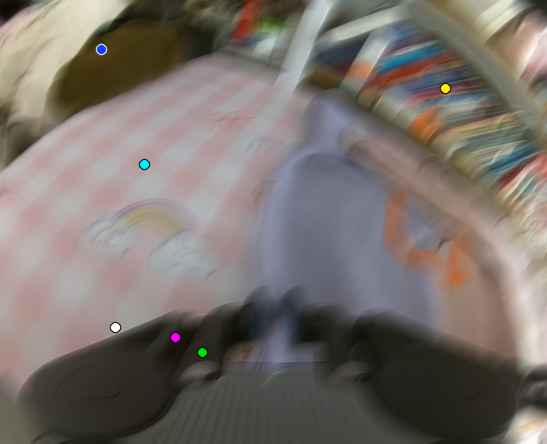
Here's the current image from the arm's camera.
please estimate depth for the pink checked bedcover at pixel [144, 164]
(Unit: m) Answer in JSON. {"answer_m": 0.206}
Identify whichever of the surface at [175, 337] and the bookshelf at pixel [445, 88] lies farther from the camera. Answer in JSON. {"answer": "bookshelf at pixel [445, 88]"}
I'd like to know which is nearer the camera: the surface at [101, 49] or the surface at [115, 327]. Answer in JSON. {"answer": "surface at [115, 327]"}
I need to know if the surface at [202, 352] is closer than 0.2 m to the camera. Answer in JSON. {"answer": true}
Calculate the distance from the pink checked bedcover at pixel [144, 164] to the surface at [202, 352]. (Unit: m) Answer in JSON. {"answer_m": 0.198}
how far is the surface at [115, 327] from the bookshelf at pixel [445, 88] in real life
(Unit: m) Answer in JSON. {"answer_m": 0.668}
